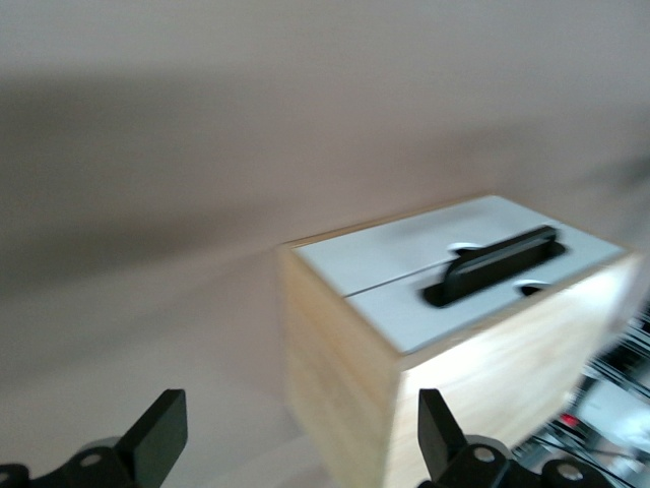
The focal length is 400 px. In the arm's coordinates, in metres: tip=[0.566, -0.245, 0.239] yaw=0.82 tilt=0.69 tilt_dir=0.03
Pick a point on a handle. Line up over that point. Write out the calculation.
Handle: pixel (491, 264)
Where the gripper would land: (174, 194)
Offset right in the picture ≈ 0.241 m
Offset up in the picture ≈ -0.073 m
Picture right, in the arm's axes = (cos(yaw), sin(yaw)) = (cos(0.82), sin(0.82)) = (0.682, 0.731)
Picture up, in the arm's axes = (-sin(yaw), cos(yaw)) = (-0.731, 0.682)
Move = offset right × picture right + offset up × picture up = 0.241 × (0.682, 0.731) + (-0.073) × (-0.731, 0.682) = (0.218, 0.126) m
Goal = tip + move = (0.566, -0.245) + (0.218, 0.126) = (0.784, -0.119) m
Length of the move = √(0.218² + 0.126²) = 0.252 m
Lined up before moving (within 0.02 m)? 0.252 ≥ 0.02, so no
